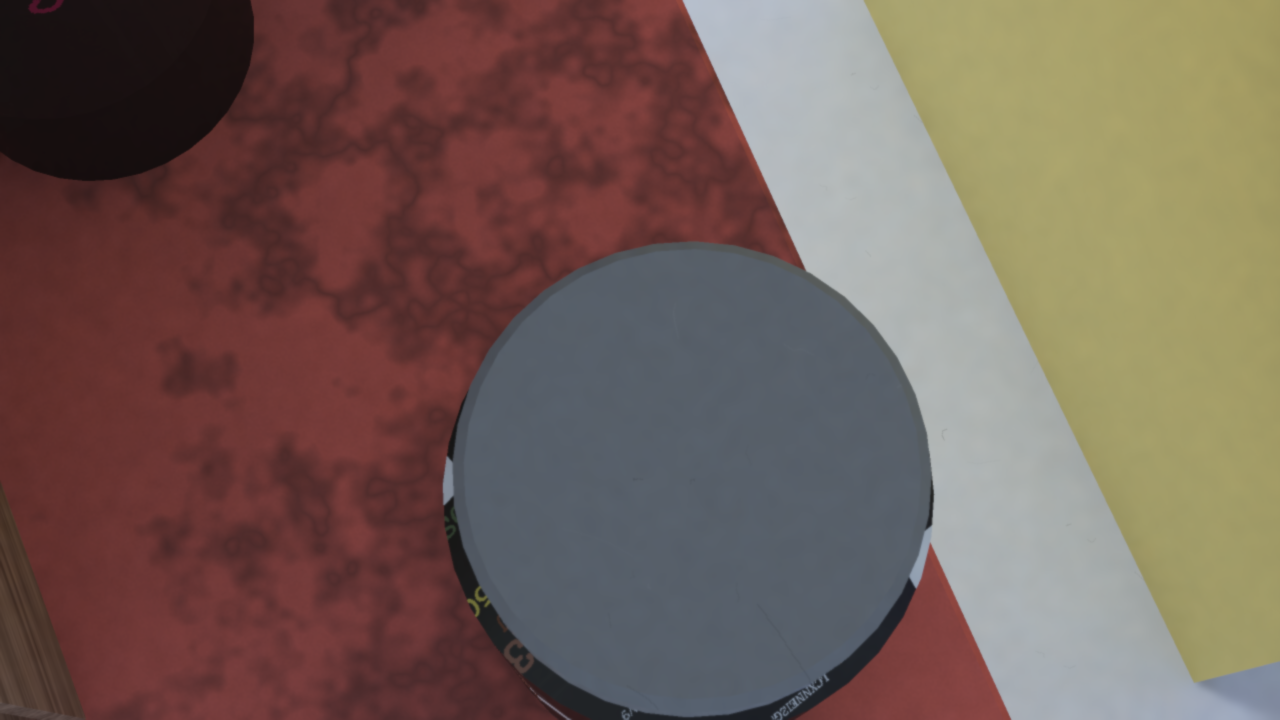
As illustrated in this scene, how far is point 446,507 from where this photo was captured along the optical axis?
30.6 cm

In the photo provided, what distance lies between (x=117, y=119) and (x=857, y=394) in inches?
8.03

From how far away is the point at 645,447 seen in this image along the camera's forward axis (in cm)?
28.8

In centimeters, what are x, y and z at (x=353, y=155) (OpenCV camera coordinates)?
(-7.0, -5.0, 44.2)

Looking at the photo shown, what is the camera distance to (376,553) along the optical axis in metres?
0.42

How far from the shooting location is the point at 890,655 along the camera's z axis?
41.2cm

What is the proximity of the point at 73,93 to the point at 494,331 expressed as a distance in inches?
4.31

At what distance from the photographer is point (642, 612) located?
28.2 cm

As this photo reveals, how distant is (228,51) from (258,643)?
0.14m

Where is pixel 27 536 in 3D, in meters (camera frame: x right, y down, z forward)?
(-0.142, 0.041, 0.418)

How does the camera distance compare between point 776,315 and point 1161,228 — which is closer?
point 776,315

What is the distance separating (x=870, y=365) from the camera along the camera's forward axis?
292mm

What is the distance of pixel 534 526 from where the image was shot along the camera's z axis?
28.5 cm

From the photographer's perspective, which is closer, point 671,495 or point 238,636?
point 671,495

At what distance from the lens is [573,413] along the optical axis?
0.29m

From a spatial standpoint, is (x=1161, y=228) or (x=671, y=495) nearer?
(x=671, y=495)

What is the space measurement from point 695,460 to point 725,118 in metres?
0.17

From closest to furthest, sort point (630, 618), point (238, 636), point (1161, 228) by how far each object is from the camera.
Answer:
point (630, 618)
point (238, 636)
point (1161, 228)

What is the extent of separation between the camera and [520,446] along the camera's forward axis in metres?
0.29

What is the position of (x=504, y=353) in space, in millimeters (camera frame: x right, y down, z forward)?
(-22, -1, 292)

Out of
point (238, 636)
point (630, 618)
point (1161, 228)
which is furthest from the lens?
point (1161, 228)

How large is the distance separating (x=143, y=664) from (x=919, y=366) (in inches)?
38.09

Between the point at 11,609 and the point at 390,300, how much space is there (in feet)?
0.36
